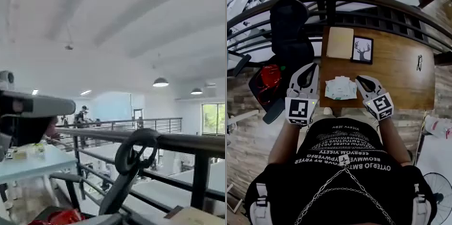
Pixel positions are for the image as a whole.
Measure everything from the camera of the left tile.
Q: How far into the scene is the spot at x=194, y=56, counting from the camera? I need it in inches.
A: ~180.7 in
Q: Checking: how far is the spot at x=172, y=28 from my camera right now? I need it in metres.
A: ~3.715 m
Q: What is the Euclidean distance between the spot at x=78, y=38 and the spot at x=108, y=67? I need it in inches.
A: ~55.7 in
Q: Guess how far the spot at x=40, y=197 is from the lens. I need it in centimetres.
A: ~184.2 cm
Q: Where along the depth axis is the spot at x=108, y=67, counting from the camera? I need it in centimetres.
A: ~524.4 cm
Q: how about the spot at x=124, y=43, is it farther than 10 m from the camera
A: nope
